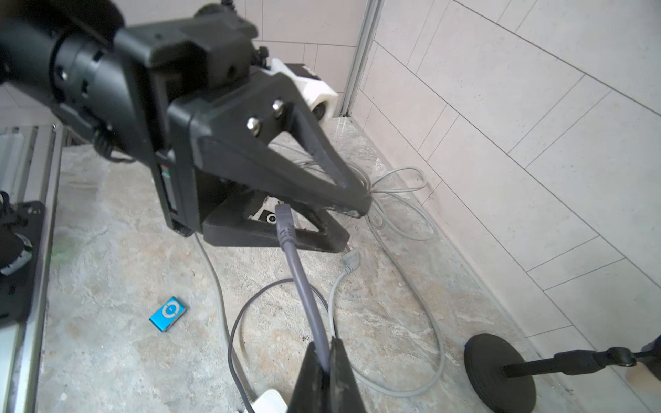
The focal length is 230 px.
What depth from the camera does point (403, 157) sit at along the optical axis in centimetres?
61.7

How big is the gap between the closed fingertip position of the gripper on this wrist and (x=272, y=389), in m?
0.268

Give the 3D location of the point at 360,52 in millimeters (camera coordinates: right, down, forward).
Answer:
(112, -433, 642)

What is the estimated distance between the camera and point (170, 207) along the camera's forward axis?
13.1 centimetres

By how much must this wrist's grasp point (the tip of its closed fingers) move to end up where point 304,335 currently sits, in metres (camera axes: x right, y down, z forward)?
(-0.025, 0.124, 0.279)

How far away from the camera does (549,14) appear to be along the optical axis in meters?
0.333

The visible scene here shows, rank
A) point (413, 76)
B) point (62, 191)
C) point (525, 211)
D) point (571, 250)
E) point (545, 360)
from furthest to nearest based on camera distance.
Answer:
point (413, 76) > point (62, 191) > point (525, 211) > point (571, 250) > point (545, 360)

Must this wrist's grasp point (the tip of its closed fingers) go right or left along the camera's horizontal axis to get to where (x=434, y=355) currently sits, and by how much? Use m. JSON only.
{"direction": "right", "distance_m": 0.197}

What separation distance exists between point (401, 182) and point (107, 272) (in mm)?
643

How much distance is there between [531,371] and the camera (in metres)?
0.339

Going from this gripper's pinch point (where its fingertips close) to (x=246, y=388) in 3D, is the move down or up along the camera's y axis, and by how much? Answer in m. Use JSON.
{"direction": "down", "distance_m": 0.169}

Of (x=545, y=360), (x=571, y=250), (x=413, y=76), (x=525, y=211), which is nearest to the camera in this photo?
(x=545, y=360)

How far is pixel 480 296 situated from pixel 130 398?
609 mm

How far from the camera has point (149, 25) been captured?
90 mm

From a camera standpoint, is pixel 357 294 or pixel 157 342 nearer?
pixel 157 342

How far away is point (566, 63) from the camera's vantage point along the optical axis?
330 millimetres

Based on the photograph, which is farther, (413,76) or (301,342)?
(413,76)

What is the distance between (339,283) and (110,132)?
0.383 meters

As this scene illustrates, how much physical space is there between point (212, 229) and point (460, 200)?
20.78 inches

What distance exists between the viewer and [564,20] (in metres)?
0.323

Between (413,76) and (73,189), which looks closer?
(73,189)

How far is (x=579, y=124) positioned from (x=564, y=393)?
423 millimetres

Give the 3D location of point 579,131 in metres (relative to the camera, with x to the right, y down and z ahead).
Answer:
(0.373, -0.118, 0.332)

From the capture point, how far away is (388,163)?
66.7 centimetres

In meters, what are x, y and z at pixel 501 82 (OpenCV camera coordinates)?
(0.313, -0.220, 0.399)

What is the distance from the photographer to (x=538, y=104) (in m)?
0.363

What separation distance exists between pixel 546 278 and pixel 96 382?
2.289 ft
